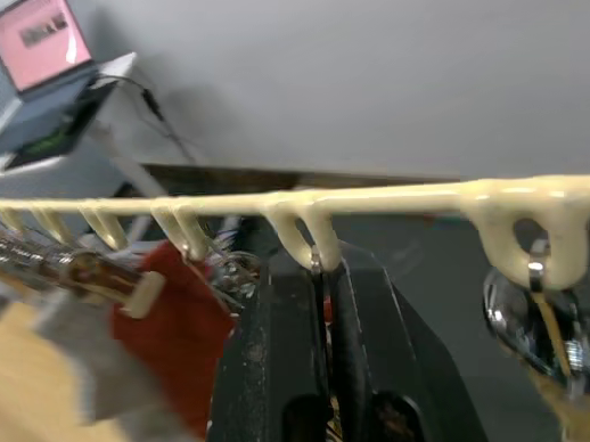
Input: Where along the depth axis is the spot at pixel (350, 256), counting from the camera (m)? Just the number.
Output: 0.086
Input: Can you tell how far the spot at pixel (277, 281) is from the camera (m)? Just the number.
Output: 0.078
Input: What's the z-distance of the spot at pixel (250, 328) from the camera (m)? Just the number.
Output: 0.069
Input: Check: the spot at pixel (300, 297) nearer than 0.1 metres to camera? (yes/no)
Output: Yes.
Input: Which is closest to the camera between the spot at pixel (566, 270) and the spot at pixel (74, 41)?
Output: spot at pixel (566, 270)
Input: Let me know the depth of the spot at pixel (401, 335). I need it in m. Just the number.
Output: 0.067
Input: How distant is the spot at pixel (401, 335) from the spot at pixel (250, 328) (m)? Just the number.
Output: 0.023
